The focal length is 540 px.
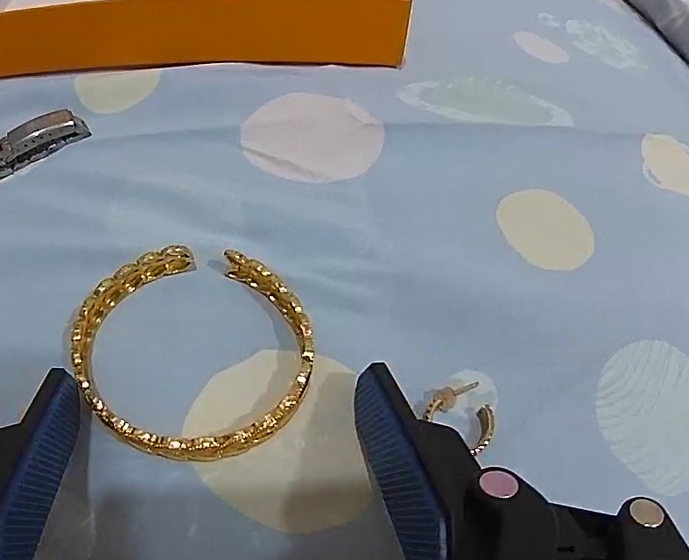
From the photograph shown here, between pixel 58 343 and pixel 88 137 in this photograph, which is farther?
pixel 88 137

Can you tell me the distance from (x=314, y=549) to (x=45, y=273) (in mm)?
104

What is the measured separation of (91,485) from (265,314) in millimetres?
61

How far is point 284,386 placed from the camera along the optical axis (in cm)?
12.8

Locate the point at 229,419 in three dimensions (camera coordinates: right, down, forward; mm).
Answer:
(-26, 32, 121)

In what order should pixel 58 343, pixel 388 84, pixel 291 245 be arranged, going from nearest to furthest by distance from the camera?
1. pixel 58 343
2. pixel 291 245
3. pixel 388 84

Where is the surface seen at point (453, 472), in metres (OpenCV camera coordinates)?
(0.019, 0.032, 0.086)

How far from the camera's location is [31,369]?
0.120 m

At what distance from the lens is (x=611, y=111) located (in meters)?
0.216

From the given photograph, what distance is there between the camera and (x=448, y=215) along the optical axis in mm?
167

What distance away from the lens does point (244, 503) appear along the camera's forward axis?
0.110m

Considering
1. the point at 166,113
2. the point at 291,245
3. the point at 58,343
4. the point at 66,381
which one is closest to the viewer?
the point at 66,381

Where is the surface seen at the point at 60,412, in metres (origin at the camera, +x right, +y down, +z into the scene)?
(-0.055, 0.028, 0.096)

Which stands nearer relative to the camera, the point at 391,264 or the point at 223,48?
the point at 391,264

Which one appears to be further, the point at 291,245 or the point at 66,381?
the point at 291,245

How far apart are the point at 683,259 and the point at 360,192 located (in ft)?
0.395

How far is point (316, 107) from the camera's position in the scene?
0.626 feet

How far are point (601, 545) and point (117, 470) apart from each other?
100mm

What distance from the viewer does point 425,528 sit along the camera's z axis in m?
0.080

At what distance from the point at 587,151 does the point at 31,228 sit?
0.201 m

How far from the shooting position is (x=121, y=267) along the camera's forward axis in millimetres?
139

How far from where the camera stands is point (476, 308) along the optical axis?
0.483ft

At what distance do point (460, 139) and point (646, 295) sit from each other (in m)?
0.085
